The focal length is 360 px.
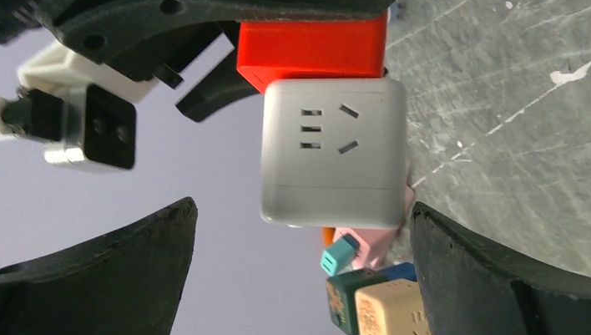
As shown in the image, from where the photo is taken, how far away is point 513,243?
33.4 centimetres

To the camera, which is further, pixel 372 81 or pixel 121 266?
pixel 372 81

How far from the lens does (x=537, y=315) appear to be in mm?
60

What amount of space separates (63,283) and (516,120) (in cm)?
34.7

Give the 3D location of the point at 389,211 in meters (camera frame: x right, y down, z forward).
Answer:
(0.034, 0.016, 0.129)

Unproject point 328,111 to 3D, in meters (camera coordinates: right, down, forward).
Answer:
(0.013, -0.021, 0.137)

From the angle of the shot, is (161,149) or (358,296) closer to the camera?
(358,296)

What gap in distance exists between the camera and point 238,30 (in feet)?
0.676

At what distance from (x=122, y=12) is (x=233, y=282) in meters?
0.638

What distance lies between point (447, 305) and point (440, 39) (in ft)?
1.162

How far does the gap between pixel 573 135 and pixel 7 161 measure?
0.862 meters

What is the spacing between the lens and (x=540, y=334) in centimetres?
6.0

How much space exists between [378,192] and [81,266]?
0.092 metres

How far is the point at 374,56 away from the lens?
136mm

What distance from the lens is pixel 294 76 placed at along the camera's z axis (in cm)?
14.9

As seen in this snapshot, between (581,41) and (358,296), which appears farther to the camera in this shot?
(358,296)

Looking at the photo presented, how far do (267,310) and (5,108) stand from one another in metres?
0.612

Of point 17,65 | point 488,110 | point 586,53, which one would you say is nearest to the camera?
point 586,53

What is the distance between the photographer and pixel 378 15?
0.429ft

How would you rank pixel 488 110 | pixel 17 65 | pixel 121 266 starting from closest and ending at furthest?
pixel 121 266 → pixel 488 110 → pixel 17 65

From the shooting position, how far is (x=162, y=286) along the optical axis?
11.9 cm

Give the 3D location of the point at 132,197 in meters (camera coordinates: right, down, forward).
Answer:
(-0.318, 0.059, 0.723)

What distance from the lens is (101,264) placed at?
0.087 meters
